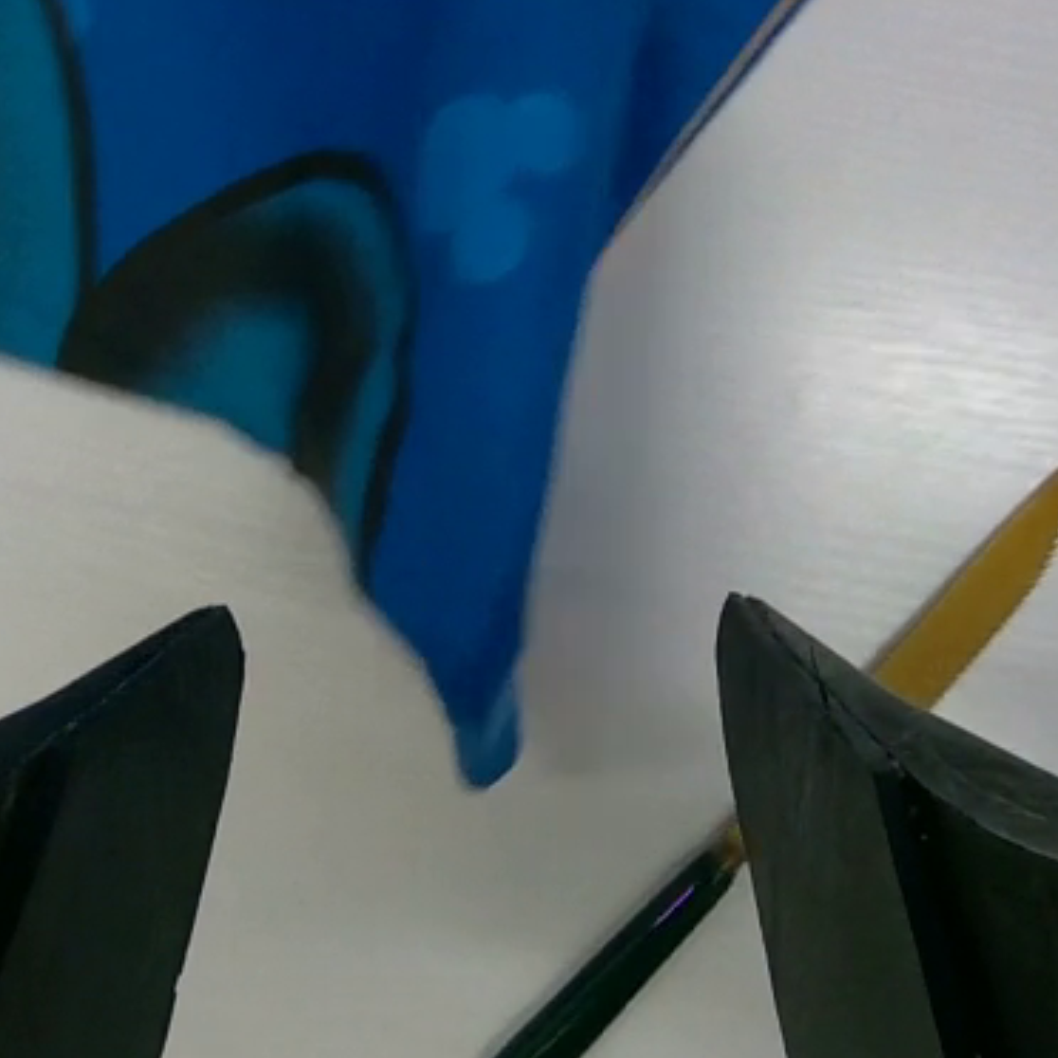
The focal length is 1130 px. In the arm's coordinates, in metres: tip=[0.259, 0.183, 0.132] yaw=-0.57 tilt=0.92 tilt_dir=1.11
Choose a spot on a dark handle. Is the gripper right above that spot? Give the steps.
Dark handle: pixel (547, 1045)
Where the gripper would land: (521, 605)
Error right in the picture ≈ -0.006 m (measured parallel to the ground, though from here the point appears right of the landing spot)
Error up in the picture ≈ -0.106 m
Picture right, in the arm's axes = (cos(yaw), sin(yaw)) = (cos(-0.57), sin(-0.57)) = (0.842, -0.540)
Picture up, in the arm's axes = (-sin(yaw), cos(yaw)) = (0.540, 0.842)
Move = error right * picture right + error up * picture up = -0.006 * (0.842, -0.540) + (-0.106) * (0.540, 0.842) = (-0.062, -0.086) m
Goal = tip + move = (0.259, 0.183) + (-0.062, -0.086) = (0.197, 0.097) m
Distance to move = sqrt((-0.062)^2 + (-0.086)^2) = 0.106 m
Lined up (within 0.02 m)? 0.106 >= 0.02, so no
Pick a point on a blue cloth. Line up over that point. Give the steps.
Blue cloth: pixel (243, 106)
Where the gripper would land: (521, 605)
Error right in the picture ≈ -0.073 m
Error up in the picture ≈ 0.111 m
Picture right, in the arm's axes = (cos(yaw), sin(yaw)) = (cos(-0.57), sin(-0.57)) = (0.842, -0.540)
Picture up, in the arm's axes = (-sin(yaw), cos(yaw)) = (0.540, 0.842)
Move = error right * picture right + error up * picture up = -0.073 * (0.842, -0.540) + 0.111 * (0.540, 0.842) = (-0.002, 0.133) m
Goal = tip + move = (0.259, 0.183) + (-0.002, 0.133) = (0.257, 0.316) m
Distance to move = sqrt((-0.002)^2 + 0.133^2) = 0.133 m
Lined up already (within 0.02 m)? 0.133 >= 0.02, so no
